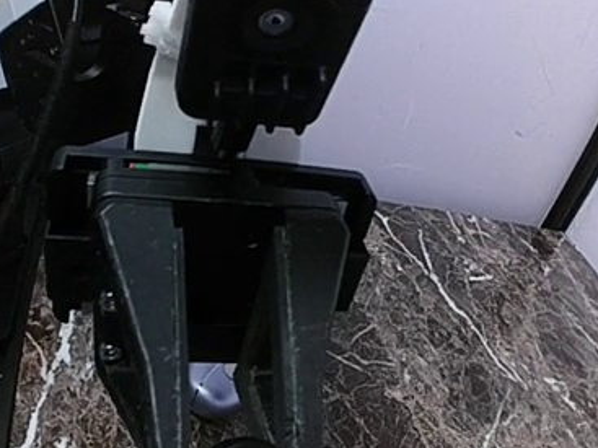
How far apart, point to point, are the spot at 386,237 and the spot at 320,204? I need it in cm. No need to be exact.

around 46 centimeters

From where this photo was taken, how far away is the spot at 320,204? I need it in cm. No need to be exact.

around 16 centimeters

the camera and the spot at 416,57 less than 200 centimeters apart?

yep

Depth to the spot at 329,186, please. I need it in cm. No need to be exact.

around 18 centimeters

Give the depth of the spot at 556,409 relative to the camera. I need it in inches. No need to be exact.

around 18 inches

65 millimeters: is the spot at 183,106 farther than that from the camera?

yep

